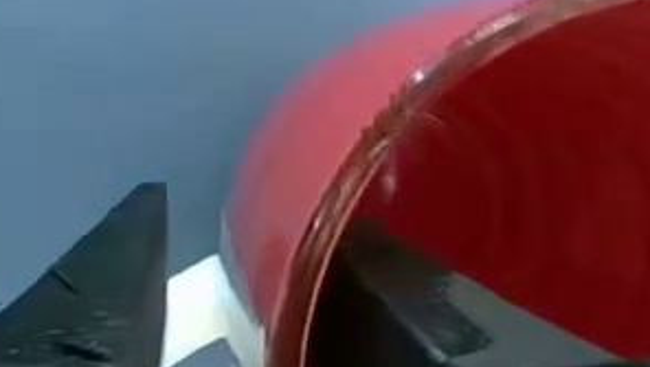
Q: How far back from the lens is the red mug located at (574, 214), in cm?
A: 16.4cm
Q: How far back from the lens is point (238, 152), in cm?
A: 17.9cm
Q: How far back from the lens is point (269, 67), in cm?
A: 17.8cm
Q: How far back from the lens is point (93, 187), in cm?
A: 16.9cm
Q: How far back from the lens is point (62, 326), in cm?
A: 6.2cm
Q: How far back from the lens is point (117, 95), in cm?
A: 16.8cm
